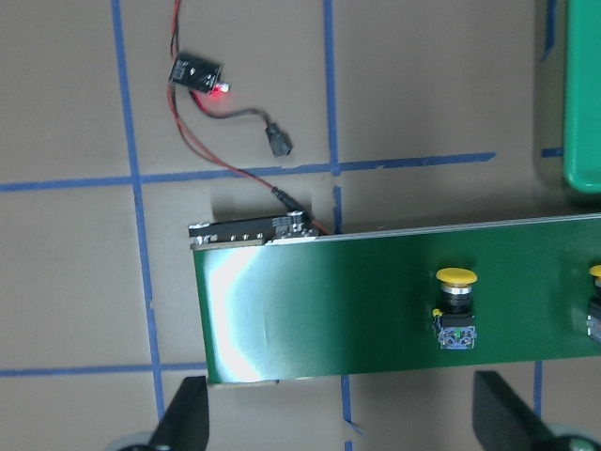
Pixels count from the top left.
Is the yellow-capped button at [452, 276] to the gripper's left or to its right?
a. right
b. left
a

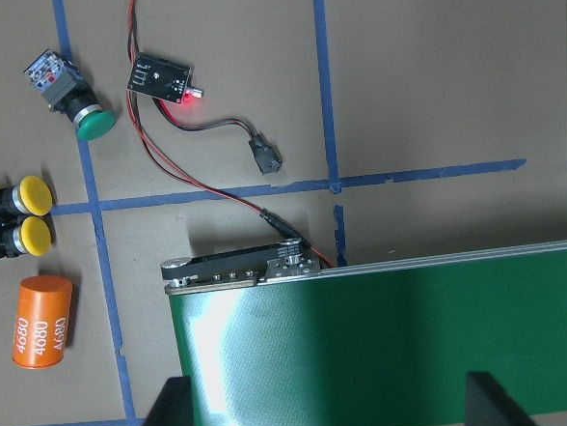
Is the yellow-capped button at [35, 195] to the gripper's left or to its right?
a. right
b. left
b

